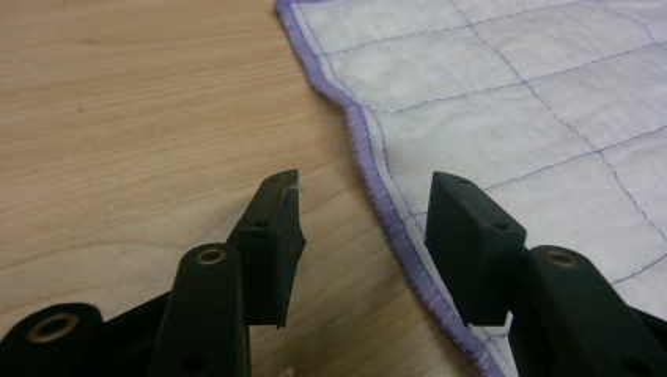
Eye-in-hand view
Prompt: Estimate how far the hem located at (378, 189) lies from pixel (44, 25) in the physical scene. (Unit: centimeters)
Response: 16.6 cm.

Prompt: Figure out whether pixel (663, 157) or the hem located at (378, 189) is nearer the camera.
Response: The hem located at (378, 189).

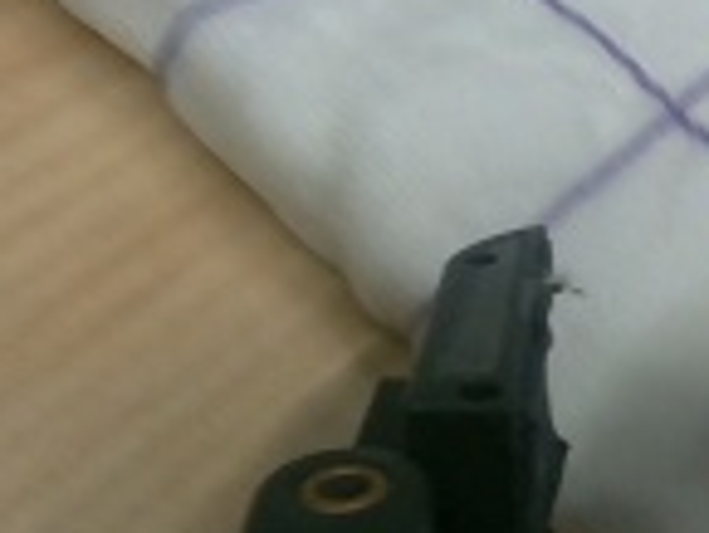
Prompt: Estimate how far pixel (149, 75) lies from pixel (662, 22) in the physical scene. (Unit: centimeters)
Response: 6.8 cm.

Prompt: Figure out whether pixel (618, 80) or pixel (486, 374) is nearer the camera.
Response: Pixel (486, 374).

